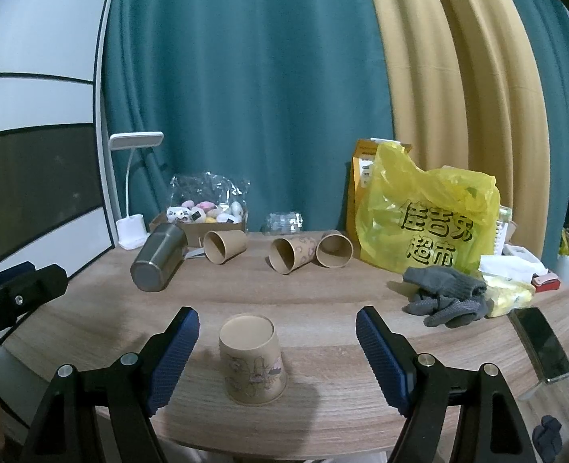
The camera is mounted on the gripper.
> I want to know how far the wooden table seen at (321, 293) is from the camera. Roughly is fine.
The camera is 0.41 metres from the wooden table seen at (321, 293).
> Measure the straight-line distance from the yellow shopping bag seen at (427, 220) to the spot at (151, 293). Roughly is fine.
They're about 0.55 metres apart.
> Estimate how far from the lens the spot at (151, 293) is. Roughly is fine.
0.41 metres, roughly.
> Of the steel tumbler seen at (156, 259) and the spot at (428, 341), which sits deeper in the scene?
the steel tumbler seen at (156, 259)
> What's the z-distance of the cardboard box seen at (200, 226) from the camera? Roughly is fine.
The camera is 0.57 metres from the cardboard box seen at (200, 226).
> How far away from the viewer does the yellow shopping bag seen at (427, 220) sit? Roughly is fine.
The depth is 0.44 metres.
